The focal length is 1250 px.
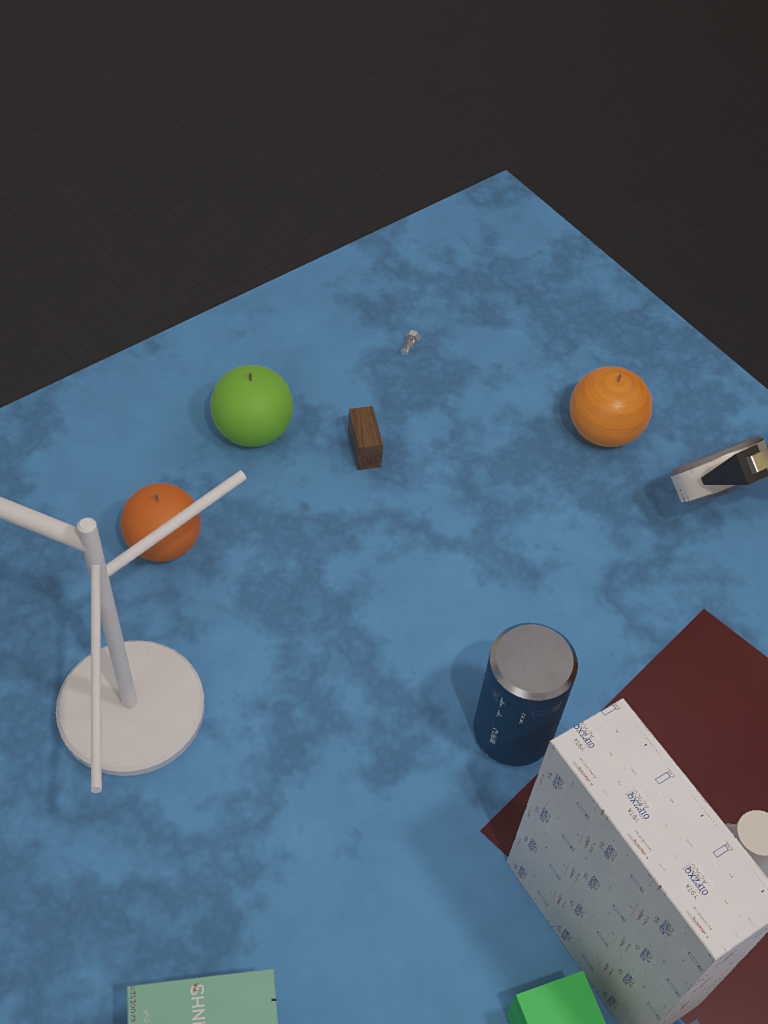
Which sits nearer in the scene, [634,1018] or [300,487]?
[634,1018]

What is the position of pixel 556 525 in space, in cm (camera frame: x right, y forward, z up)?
(15.9, 115.3, -1.2)

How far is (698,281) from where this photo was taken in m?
2.386

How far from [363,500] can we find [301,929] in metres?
0.398

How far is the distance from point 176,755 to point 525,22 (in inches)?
92.03

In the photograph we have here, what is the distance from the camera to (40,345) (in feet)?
7.233

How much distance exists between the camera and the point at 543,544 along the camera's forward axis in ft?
3.740

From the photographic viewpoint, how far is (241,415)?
3.731 feet

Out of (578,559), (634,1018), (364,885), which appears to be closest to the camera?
(634,1018)

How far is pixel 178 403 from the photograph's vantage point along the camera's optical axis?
1.217m

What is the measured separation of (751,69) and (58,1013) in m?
2.568

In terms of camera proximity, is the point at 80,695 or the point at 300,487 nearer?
the point at 80,695

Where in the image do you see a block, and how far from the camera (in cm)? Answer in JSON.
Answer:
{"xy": [365, 438], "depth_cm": 116.0}

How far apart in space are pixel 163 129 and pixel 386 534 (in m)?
1.708

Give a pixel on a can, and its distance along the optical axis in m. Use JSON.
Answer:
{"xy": [524, 693], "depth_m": 0.913}

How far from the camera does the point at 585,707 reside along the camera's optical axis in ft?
3.426

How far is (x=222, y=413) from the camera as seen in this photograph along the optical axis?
1.145 metres

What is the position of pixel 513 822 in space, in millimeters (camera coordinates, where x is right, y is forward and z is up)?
(101, 981, -243)

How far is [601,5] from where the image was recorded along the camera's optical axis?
114.98 inches
